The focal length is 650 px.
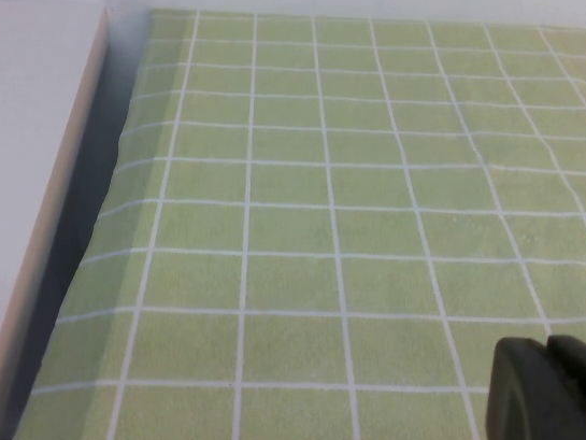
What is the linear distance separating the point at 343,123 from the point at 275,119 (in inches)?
1.92

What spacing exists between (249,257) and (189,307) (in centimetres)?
4.7

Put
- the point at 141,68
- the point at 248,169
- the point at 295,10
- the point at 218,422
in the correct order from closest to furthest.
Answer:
the point at 218,422 → the point at 248,169 → the point at 141,68 → the point at 295,10

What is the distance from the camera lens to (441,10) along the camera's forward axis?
2.002 feet

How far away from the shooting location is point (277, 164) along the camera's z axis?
42.4 centimetres

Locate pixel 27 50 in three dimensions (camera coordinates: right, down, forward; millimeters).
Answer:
(-210, -135, 518)

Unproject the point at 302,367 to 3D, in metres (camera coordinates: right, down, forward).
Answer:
(0.004, 0.069, 0.302)

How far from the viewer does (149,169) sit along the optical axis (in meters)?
0.411

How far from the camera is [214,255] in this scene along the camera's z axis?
1.163 feet

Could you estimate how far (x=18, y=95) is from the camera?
1.533ft

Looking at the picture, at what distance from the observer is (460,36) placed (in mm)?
593

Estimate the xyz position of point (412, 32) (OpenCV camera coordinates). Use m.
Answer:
(0.108, -0.170, 0.592)

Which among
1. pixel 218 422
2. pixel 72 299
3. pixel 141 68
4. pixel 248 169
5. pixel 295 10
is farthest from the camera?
pixel 295 10

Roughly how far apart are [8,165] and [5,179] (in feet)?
0.046

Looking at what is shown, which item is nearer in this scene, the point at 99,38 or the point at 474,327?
the point at 474,327

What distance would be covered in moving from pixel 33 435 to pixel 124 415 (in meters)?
0.036

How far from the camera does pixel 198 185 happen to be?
1.315ft

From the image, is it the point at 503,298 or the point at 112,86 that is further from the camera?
the point at 112,86

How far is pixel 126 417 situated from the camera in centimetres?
27.6

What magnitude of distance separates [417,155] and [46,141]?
247 millimetres

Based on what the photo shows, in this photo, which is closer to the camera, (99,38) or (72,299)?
(72,299)

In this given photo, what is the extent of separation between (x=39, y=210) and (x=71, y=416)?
5.71 inches

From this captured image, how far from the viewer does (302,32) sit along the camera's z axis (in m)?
0.577
